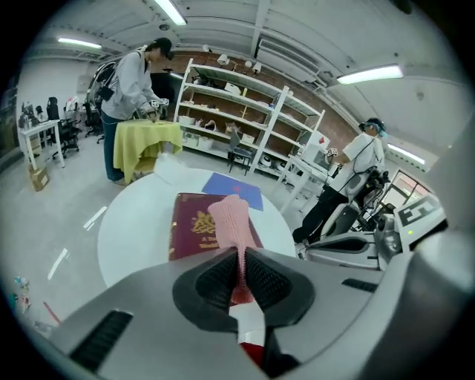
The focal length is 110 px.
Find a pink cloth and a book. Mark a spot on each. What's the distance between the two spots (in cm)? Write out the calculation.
Pink cloth: pixel (230, 214), depth ≈ 11.4 cm
Book: pixel (218, 185), depth ≈ 39.4 cm
Difference across the image ≈ 8.0 cm
Depth difference = 39.4 − 11.4 = 28.0 cm
Total distance = √(difference across the image² + depth difference²) = √(8.0² + 28.0²) = 29.1 cm
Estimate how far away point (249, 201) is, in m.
0.378
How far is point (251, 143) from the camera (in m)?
2.235
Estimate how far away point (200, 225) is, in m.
0.189
